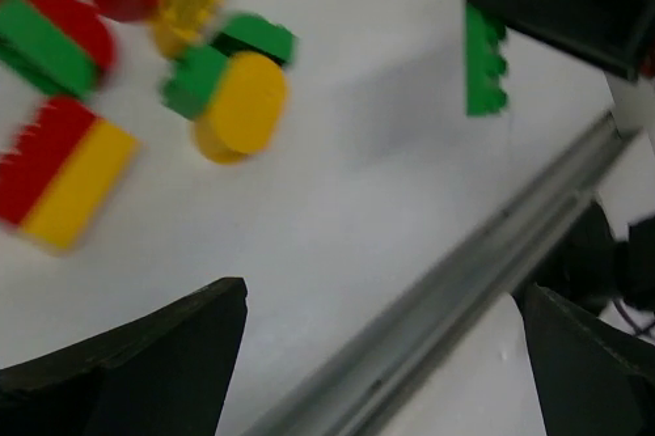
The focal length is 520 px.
Prompt: Rotate this picture by 180°. Which side is the green lego at [487, 98] on relative to the green brick at [187, 92], right or left?
Response: Left.

Prompt: Would the centre of the photo get closer to the green brick at [187, 92] if the green brick at [187, 92] were nudged slightly leftward?
Response: No.

